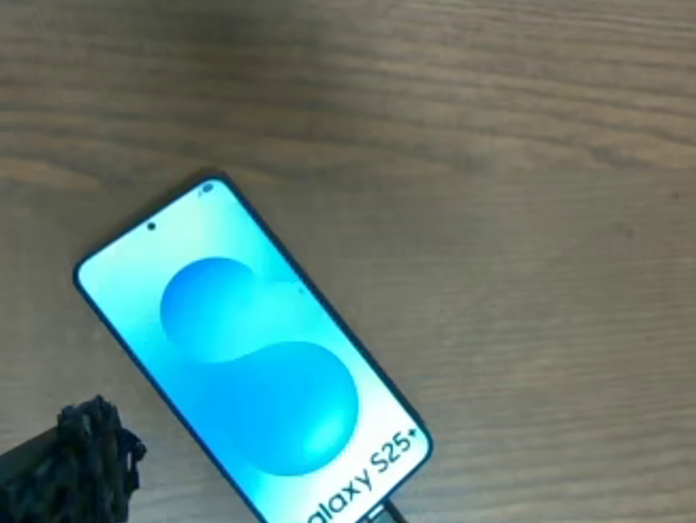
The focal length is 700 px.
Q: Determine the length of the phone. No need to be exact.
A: 6 inches
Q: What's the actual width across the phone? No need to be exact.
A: 3 inches
